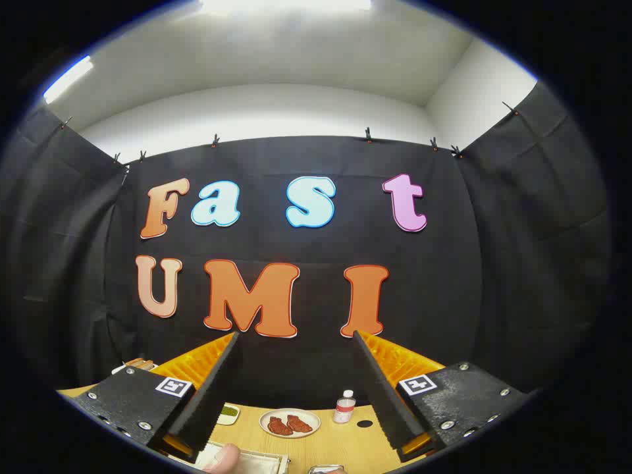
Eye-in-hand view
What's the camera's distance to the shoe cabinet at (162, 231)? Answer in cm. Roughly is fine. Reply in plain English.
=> I don't see the shoe cabinet anywhere in the frame.
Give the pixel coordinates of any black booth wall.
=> (461, 276)
